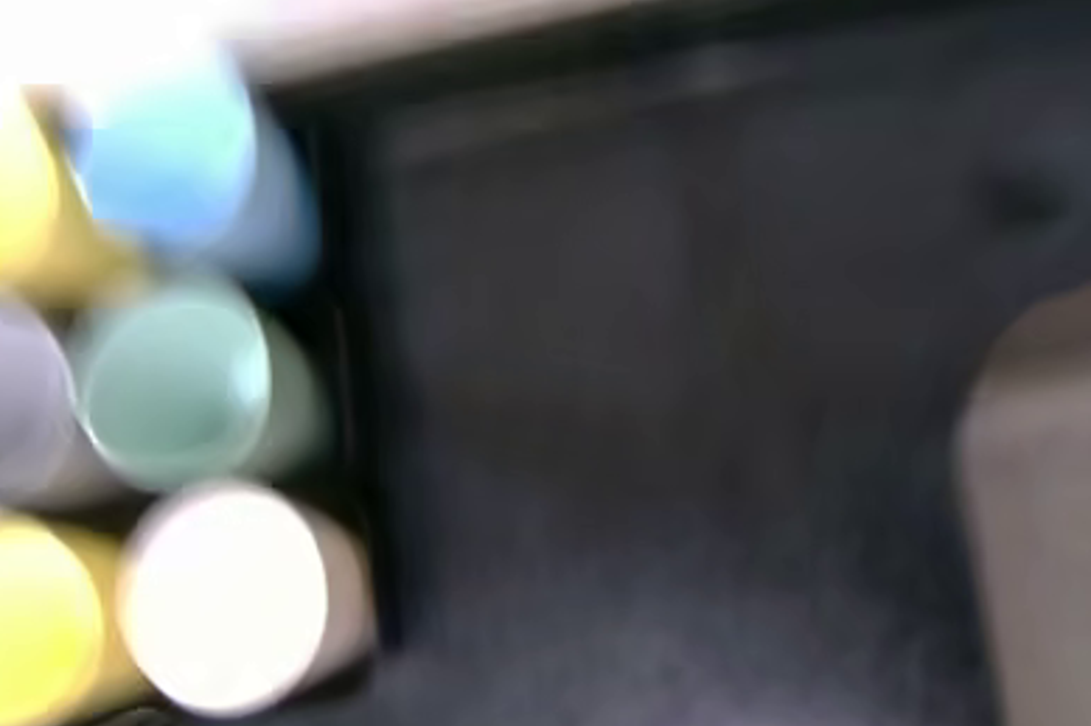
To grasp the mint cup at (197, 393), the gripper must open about 3.2 inches.
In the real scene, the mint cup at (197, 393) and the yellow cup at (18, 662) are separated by 4.6 inches, point to point.
